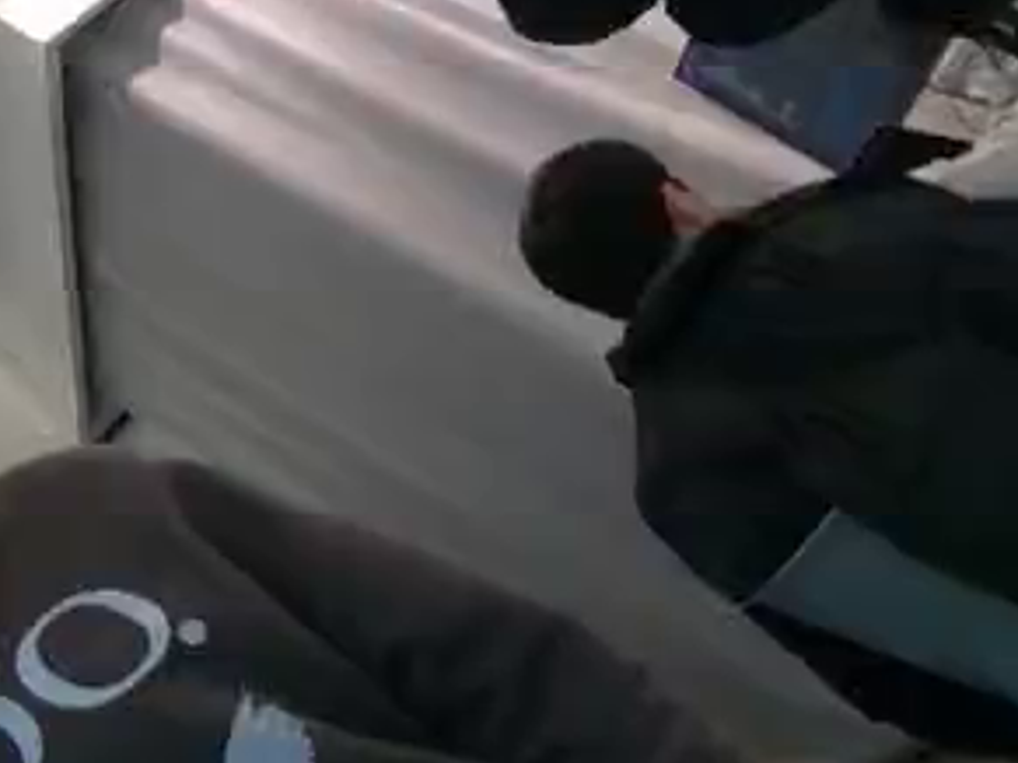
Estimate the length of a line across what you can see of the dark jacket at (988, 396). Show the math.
Physical size ≈ 31.3 cm
Edges: (970, 584), (1007, 204)
Size in the image = √((1007 - 970)² + (584 - 204)²) = 382 px
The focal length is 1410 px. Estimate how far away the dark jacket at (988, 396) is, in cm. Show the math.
Depth = focal length × physical size / size in the image = 1410 × 31.3 / 382 = 115.5 cm
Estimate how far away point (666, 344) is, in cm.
137.4
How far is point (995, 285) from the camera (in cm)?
116.2
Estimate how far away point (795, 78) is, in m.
2.00
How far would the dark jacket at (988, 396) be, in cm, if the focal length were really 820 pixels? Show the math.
Depth = focal length × physical size / size in the image = 820 × 31.3 / 382 = 67.2 cm
